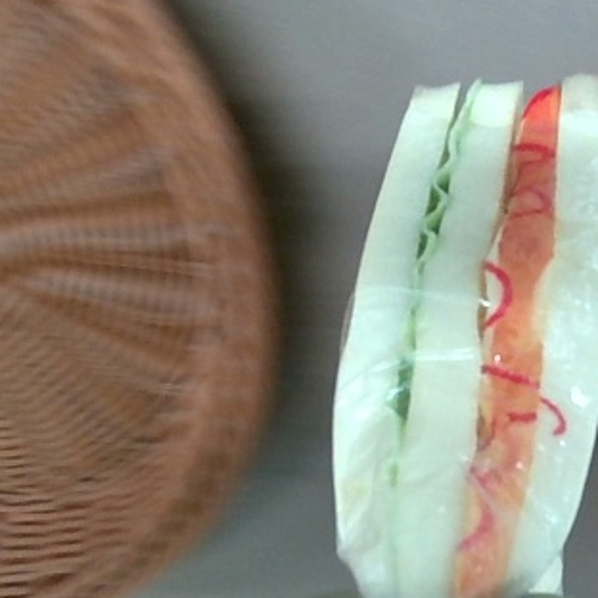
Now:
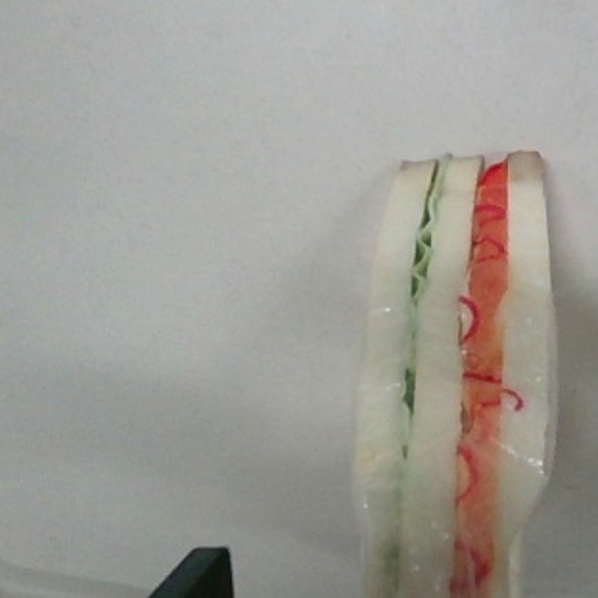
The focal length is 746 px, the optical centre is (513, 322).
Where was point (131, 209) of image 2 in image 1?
out of view
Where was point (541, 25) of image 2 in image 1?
out of view
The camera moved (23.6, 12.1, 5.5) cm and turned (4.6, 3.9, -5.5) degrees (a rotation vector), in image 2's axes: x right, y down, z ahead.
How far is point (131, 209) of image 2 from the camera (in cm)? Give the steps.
In image 1: out of view, so can't triangulate
Depth by eye ≈ 24.7 cm
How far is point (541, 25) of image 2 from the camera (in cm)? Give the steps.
In image 1: out of view, so can't triangulate
Depth by eye ≈ 23.1 cm
